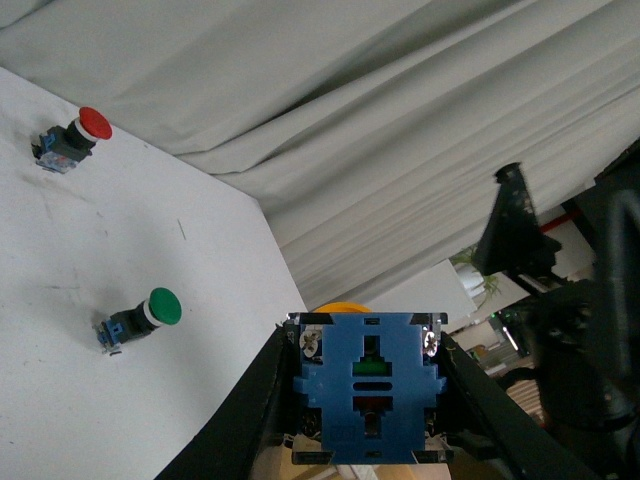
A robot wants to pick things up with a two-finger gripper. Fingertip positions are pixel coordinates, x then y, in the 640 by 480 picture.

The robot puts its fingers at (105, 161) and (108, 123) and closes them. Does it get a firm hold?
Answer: No

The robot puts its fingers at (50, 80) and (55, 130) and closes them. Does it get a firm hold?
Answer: No

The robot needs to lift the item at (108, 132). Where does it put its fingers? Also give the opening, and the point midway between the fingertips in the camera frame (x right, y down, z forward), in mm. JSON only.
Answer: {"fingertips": [[44, 118], [106, 153]], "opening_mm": 72, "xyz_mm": [-257, -114, 418]}

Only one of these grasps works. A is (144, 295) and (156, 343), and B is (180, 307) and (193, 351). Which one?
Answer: A

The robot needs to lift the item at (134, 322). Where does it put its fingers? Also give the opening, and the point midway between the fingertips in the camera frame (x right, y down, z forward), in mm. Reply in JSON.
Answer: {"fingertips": [[127, 291], [158, 345]], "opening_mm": 59, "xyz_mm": [-169, 69, 377]}

